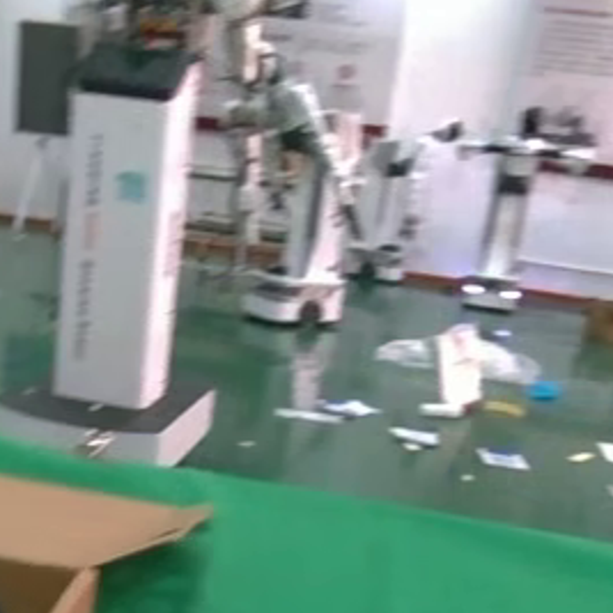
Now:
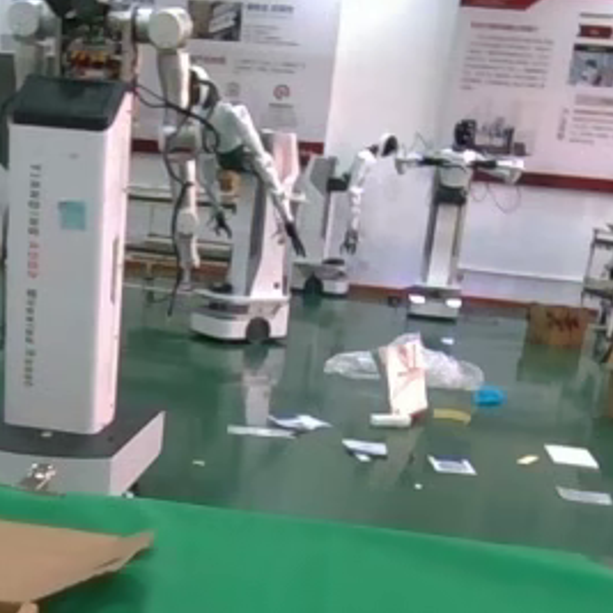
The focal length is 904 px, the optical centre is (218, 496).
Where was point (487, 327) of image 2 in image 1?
[545, 320]
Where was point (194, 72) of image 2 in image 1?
[260, 46]
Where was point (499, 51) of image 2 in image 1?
[572, 37]
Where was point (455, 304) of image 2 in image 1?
[513, 296]
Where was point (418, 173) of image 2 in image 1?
[482, 160]
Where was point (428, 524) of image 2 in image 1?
[476, 518]
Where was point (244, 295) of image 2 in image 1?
[298, 277]
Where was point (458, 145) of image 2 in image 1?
[524, 133]
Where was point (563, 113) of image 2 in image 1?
out of view
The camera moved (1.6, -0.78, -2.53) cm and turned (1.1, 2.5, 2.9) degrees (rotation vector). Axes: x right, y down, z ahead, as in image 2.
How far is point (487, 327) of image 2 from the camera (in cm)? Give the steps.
Same point in image 1: (545, 320)
Lens distortion: small
With the camera's turn undone = (545, 320) rotated by (-1.1, -2.5, -2.9) degrees = (491, 325)
Parallax in x = 491 − 487 = 4 px, too small to triangulate
Estimated depth ≈ 683.0 cm
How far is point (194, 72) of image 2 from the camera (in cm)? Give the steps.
Same point in image 1: (260, 46)
Lens distortion: small
With the camera's turn undone = (260, 46) rotated by (-1.1, -2.5, -2.9) degrees = (198, 67)
Parallax in y = 67 − 72 = -5 px, too small to triangulate
Estimated depth ≈ 273.1 cm
